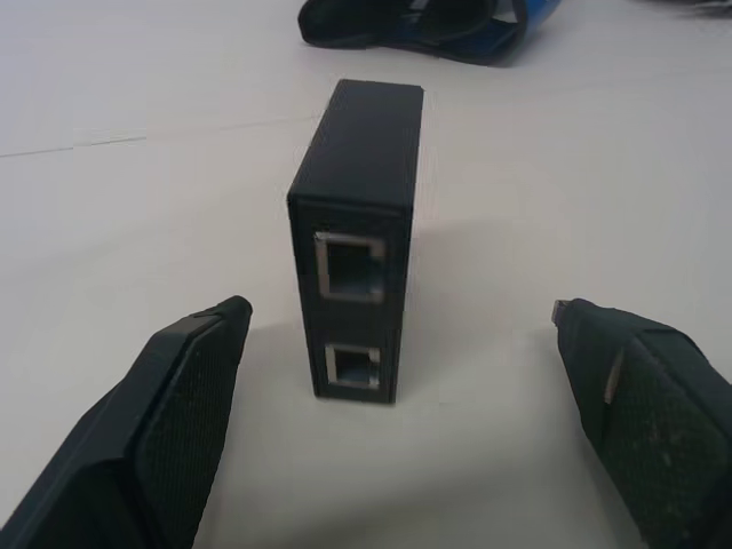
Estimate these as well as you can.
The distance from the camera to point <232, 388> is 86 millimetres.
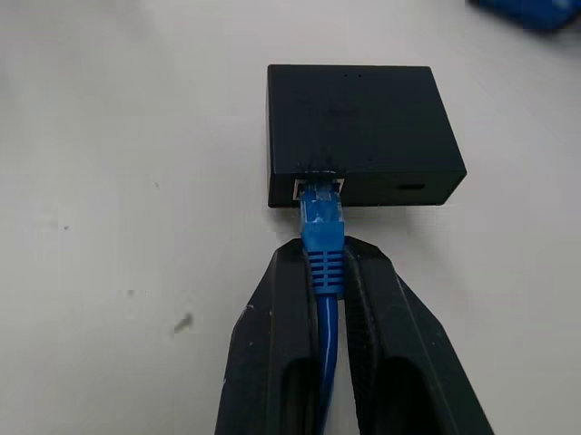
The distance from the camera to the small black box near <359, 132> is 98 millimetres.
